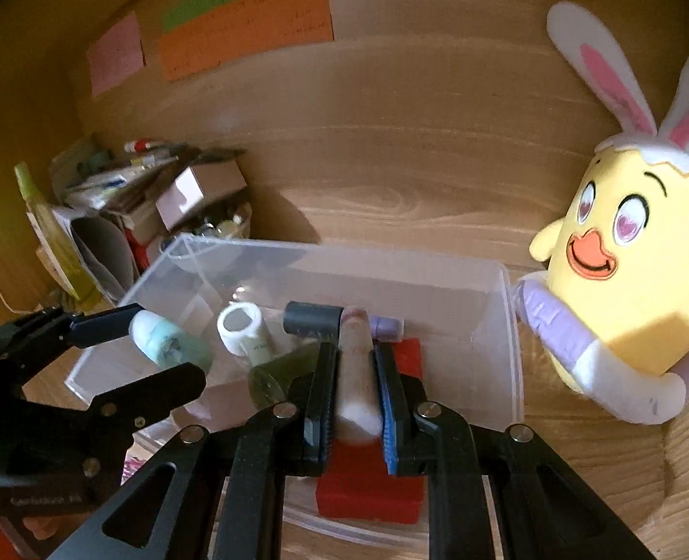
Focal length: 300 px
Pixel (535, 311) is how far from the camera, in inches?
Approximately 5.9 in

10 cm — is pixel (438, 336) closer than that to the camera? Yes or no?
No

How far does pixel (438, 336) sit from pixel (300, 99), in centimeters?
Approximately 23.4 cm

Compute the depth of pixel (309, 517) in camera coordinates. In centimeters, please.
Approximately 8.5 cm

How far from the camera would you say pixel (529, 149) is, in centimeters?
Approximately 19.4 cm

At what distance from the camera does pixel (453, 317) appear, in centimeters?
Approximately 21.0 cm

